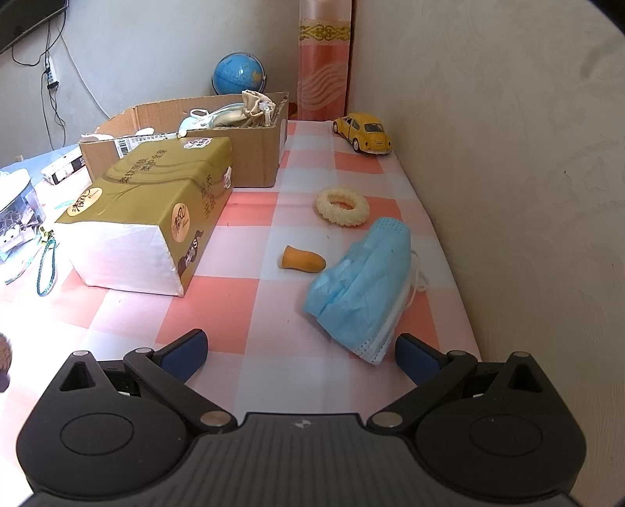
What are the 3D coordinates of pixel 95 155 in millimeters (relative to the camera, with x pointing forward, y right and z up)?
(239, -225, 120)

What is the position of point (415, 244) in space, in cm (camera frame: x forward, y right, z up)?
(21.8, 8.9, 1.7)

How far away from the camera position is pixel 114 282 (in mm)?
168

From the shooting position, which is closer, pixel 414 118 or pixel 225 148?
pixel 225 148

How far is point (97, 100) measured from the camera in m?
1.002

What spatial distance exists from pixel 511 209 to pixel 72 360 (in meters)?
0.216

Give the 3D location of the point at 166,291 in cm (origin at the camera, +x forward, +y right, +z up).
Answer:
(16.9, -8.6, -1.6)

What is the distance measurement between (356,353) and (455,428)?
9.0 cm

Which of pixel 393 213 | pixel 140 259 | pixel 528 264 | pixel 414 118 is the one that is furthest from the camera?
pixel 414 118

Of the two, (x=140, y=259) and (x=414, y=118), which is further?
(x=414, y=118)

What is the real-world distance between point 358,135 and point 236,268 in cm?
25.3

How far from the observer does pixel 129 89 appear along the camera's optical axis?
1.003 m

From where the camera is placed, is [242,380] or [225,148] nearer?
[242,380]

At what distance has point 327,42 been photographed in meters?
0.628

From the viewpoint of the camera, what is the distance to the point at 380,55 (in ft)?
1.311

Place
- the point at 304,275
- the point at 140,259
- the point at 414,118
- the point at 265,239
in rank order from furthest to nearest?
1. the point at 414,118
2. the point at 265,239
3. the point at 304,275
4. the point at 140,259

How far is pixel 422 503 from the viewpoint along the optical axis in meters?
0.032

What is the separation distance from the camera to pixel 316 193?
0.266 m

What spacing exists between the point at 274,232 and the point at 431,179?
15.8 centimetres

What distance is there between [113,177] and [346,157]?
259mm

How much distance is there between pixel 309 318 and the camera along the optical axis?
0.167 m

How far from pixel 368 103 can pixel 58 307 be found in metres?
0.591

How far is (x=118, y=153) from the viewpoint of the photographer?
24.0cm
